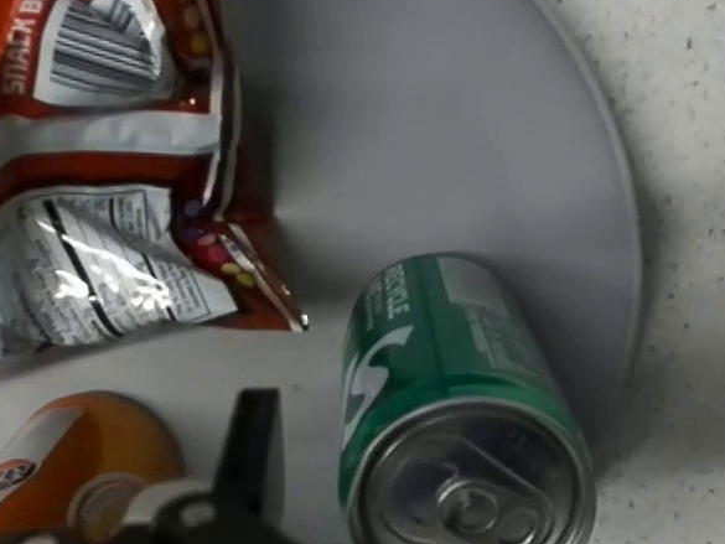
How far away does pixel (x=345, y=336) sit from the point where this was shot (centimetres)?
About 27.7 cm.
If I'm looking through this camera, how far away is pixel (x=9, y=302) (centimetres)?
About 23.8 cm.
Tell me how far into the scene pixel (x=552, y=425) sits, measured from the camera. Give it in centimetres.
About 19.2 cm.
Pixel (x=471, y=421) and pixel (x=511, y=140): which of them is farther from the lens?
Pixel (x=511, y=140).
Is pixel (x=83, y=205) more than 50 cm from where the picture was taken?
Nope.
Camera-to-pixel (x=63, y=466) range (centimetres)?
About 25.8 cm.
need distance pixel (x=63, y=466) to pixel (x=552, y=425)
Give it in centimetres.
About 14.4 cm.
